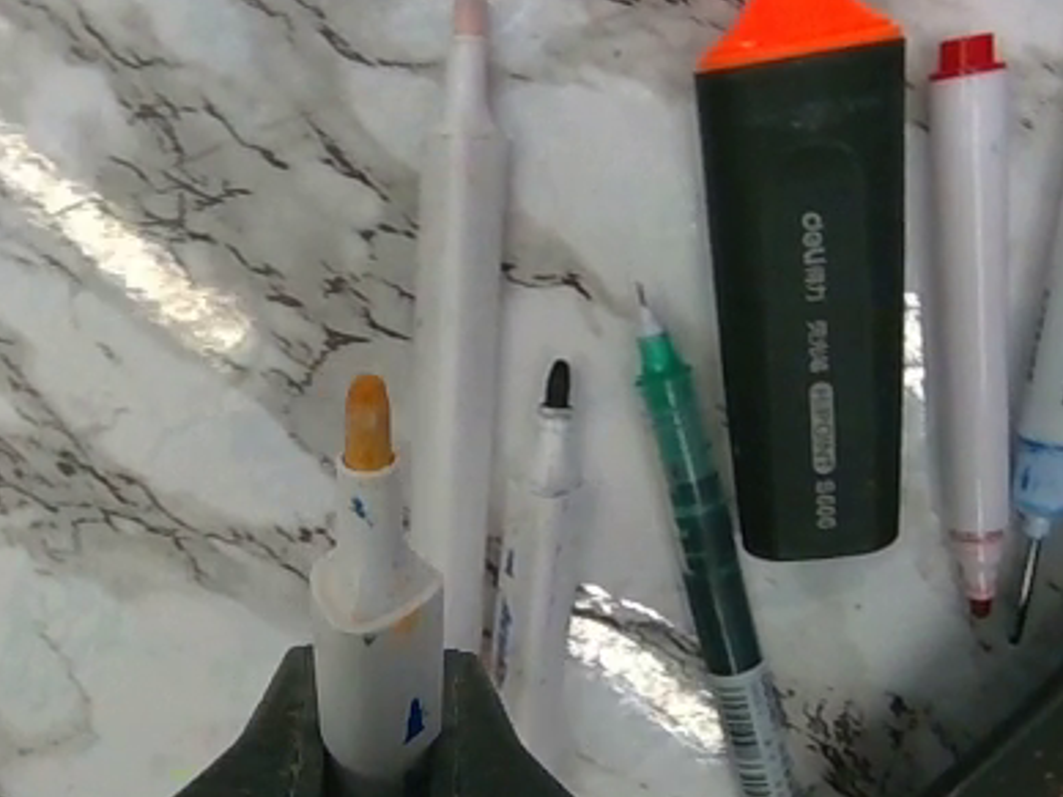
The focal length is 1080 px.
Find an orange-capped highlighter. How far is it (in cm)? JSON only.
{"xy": [801, 89], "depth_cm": 14.0}
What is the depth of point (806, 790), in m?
0.192
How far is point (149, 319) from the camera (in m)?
0.180
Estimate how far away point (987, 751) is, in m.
0.160
